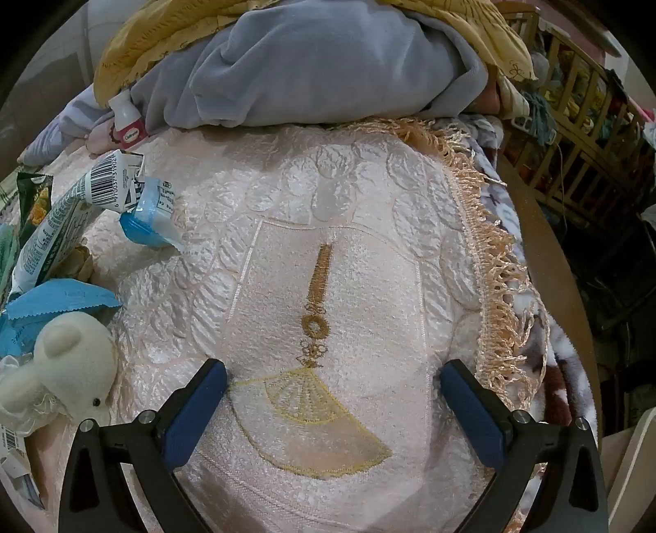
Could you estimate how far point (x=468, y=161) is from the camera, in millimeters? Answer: roughly 149 millimeters
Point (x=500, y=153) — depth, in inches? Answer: roughly 9.1 inches
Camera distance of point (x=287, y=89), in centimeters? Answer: roughly 14.7 centimeters
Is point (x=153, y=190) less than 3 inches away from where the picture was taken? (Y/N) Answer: N
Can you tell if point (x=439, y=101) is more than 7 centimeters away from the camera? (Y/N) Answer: Y
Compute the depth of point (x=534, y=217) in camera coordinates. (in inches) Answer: roughly 6.5 inches
